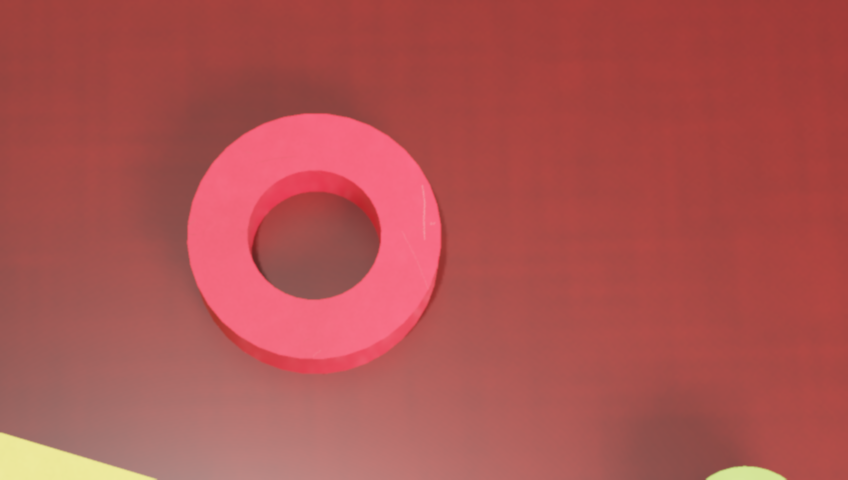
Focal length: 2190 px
What is the depth value of the surface at (819, 354)?
Options: 327 mm | 890 mm | 198 mm | 539 mm
539 mm
Let me check the distance from the surface at (752, 167) to the surface at (258, 130).
Options: 124 mm | 74 mm
124 mm
Checking: how far is the surface at (500, 95) from my camera right now?
Options: 553 mm | 795 mm
553 mm
